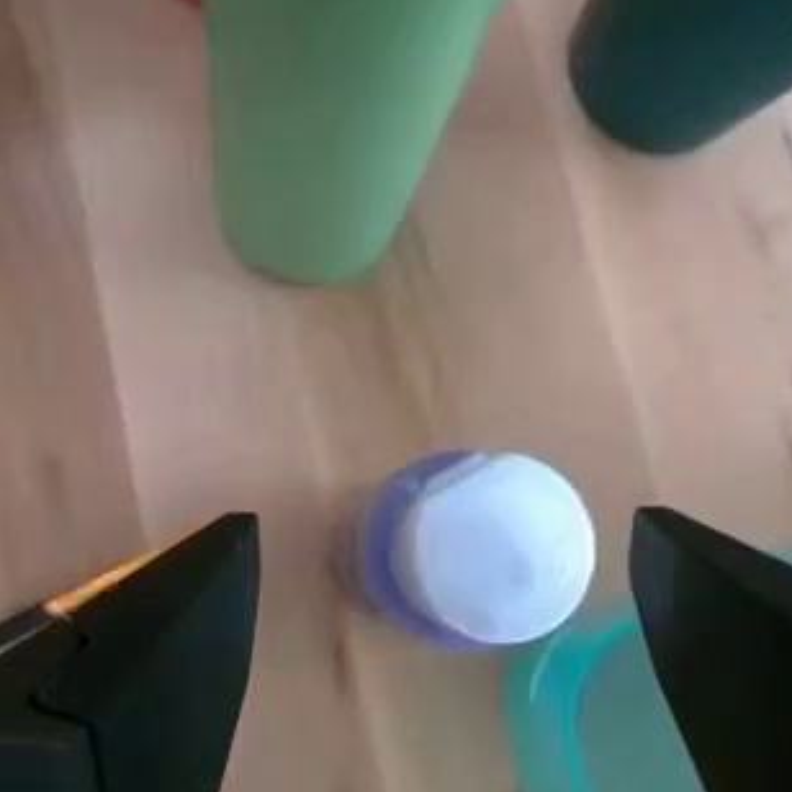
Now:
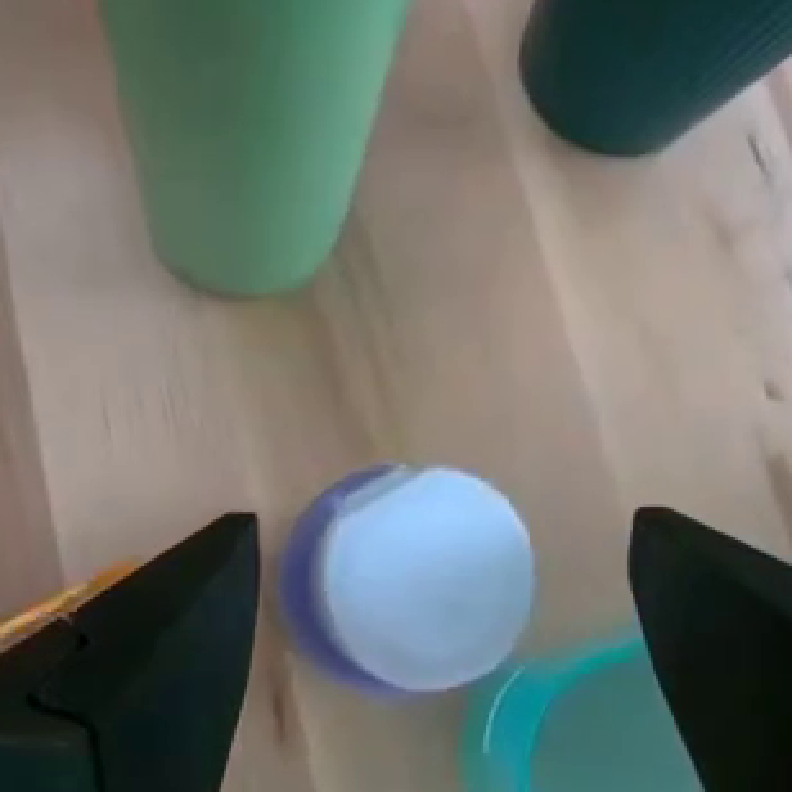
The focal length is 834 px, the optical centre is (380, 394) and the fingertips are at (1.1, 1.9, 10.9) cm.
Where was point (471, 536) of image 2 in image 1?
[542, 514]
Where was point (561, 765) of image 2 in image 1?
[603, 716]
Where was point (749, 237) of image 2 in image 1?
[782, 232]
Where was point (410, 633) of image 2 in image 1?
[489, 595]
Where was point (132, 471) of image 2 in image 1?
[207, 441]
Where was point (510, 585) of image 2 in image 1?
[573, 552]
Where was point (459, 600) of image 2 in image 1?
[528, 565]
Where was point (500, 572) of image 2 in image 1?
[564, 542]
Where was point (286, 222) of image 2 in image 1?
[356, 220]
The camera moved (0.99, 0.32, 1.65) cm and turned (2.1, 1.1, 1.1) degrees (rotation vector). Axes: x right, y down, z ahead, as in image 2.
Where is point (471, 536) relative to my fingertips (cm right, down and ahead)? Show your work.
In image 1: (542, 514)
Lens distortion: small
Without the rotation = (542, 514) rotated by (-2.1, -1.1, -1.1) degrees = (529, 542)
Parallax in x = 529 − 471 = 58 px
Pixels from centre = 529 − 380 = 149 px
Depth = (focal length × move right − pixels from centre × move ahead) ÷ parallax = (834 × 0.99 − 149 × 1.65) ÷ 58 = (825.66 − 245.85) ÷ 58 = 579.81 ÷ 58 = 10.0 cm
Right of the camera = (x − centre x) × depth ÷ focal length = (471 − 380) × 10.0 ÷ 834 = 1.1 cm
Down from the camera = (y − centre y) × depth ÷ focal length = (536 − 394) × 10.0 ÷ 834 = 1.7 cm
From the fingertips = (right, down, depth) − fingertips = (1.1, 1.7, 10.0) − (1.1, 1.9, 10.9) = (0.0, -0.2, -0.9) cm
If I closed now, would that point be between the fingertips? yes
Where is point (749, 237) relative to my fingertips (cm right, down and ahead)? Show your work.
In image 1: (782, 232)
Lens distortion: small
Without the rotation = (782, 232) rotated by (-2.1, -1.1, -1.1) degrees = (757, 257)
Parallax in y = 257 − 237 = 20 px
Pixels from centre = 257 − 394 = -137 px
Depth = (focal length × move down − pixels from centre × move ahead) ÷ parallax = (834 × 0.32 − (-137) × 1.65) ÷ 20 = (266.88 − (-226.05)) ÷ 20 = 492.93 ÷ 20 = 24.6 cm
Right of the camera = (x − centre x) × depth ÷ focal length = (749 − 380) × 24.6 ÷ 834 = 10.9 cm
Down from the camera = (y − centre y) × depth ÷ focal length = (237 − 394) × 24.6 ÷ 834 = -4.6 cm
From the fingertips = (right, down, depth) − fingertips = (10.9, -4.6, 24.6) − (1.1, 1.9, 10.9) = (9.8, -6.5, 13.7) cm
If I closed now, would that point be between the fingertips? no
